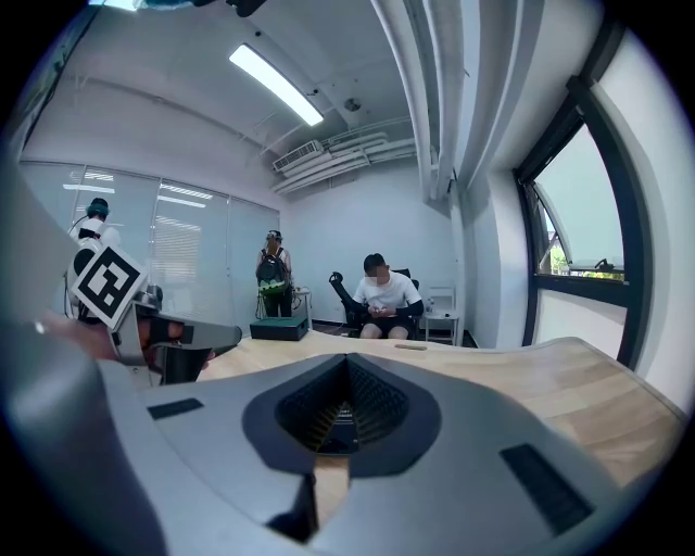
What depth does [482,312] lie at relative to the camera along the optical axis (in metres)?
1.400

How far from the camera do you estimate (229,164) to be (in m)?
2.061

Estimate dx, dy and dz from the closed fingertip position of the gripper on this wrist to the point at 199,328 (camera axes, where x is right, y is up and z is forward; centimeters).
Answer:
(-14.1, -0.1, 1.9)

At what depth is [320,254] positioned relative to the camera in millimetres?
2930

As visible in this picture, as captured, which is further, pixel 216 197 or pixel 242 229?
pixel 242 229

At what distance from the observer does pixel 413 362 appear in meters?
0.438

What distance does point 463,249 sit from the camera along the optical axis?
1.588 meters

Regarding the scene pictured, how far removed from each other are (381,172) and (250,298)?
305.6 cm

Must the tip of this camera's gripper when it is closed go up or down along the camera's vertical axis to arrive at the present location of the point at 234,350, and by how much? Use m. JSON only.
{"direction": "down", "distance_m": 0.246}

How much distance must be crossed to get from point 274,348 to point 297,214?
3102mm

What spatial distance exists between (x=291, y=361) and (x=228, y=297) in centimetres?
241.7

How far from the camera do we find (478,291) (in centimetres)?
156.0

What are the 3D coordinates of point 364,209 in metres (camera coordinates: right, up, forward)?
(0.268, 1.065, 2.559)

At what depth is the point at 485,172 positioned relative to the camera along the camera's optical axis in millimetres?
960

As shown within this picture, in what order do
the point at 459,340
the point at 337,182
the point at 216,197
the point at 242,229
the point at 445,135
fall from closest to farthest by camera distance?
the point at 445,135
the point at 459,340
the point at 216,197
the point at 242,229
the point at 337,182

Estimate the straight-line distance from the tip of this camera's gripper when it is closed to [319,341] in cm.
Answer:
59.1

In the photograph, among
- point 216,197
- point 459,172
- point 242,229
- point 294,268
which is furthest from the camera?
point 294,268

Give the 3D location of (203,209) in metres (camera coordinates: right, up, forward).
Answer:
(-2.082, 0.943, 1.822)

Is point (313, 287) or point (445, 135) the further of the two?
point (313, 287)

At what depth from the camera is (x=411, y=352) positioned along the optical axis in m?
0.498

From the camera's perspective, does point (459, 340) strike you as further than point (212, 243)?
No

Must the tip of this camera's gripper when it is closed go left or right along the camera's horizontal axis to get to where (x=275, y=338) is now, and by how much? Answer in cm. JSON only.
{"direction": "left", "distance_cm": 31.0}

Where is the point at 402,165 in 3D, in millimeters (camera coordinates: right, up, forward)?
(858, 1716, 2243)

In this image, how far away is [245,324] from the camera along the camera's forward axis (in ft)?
8.102

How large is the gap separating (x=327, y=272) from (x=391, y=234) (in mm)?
1265

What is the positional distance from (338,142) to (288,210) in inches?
67.72

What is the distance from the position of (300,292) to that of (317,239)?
111.2 centimetres
